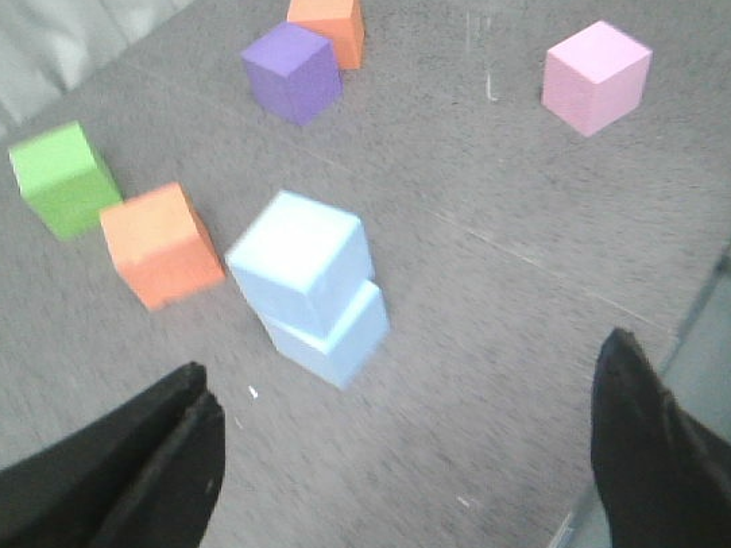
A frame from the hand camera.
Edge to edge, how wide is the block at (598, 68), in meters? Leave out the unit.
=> 0.092
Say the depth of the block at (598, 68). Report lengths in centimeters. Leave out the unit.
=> 55.0
